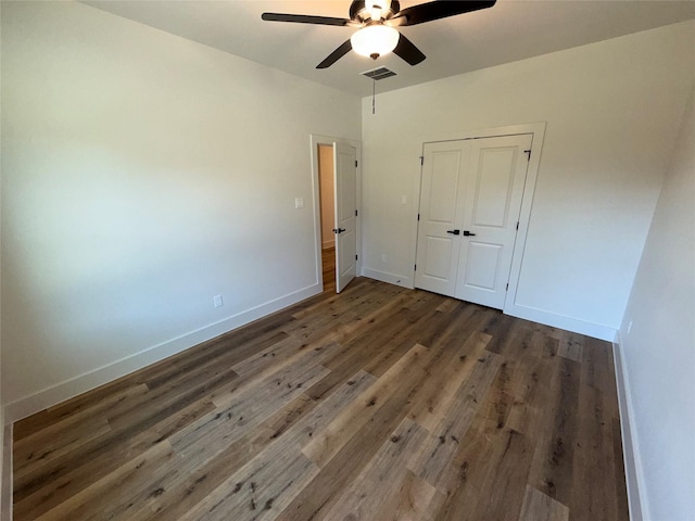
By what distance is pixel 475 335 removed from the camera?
9.48 ft

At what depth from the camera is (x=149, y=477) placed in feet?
5.07

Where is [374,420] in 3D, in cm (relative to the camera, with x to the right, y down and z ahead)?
(18, 107, 189)

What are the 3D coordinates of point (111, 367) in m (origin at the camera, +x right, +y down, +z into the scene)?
(-1.90, 0.86, 2.26)

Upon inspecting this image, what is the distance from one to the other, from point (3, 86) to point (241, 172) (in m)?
1.51

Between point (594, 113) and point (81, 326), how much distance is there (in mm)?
4564

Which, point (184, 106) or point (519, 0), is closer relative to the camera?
point (519, 0)

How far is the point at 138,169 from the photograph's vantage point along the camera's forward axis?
85.8 inches

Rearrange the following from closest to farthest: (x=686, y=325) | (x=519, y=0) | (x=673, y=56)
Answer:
1. (x=686, y=325)
2. (x=519, y=0)
3. (x=673, y=56)

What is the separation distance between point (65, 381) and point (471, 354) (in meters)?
3.27

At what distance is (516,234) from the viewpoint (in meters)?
3.12

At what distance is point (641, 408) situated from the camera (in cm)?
166

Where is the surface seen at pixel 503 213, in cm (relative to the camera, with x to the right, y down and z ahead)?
(176, -53, 317)

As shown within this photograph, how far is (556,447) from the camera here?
66.6 inches

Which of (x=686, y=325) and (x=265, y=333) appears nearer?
(x=686, y=325)

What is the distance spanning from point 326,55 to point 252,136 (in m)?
1.03

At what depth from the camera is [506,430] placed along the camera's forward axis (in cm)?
182

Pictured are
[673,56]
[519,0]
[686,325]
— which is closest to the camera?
[686,325]

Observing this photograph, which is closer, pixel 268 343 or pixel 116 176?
pixel 116 176

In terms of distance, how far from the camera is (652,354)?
169 cm

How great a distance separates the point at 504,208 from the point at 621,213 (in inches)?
37.6

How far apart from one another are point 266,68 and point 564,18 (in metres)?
2.53

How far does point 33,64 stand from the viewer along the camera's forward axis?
67.1 inches
